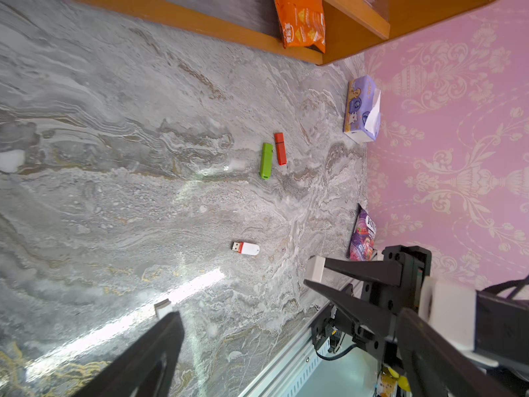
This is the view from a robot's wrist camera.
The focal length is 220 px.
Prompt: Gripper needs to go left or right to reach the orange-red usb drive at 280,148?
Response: left

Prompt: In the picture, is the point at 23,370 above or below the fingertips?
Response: below

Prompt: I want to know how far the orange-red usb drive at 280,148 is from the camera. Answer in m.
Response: 0.409 m

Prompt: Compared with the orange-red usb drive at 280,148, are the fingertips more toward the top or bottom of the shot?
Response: bottom

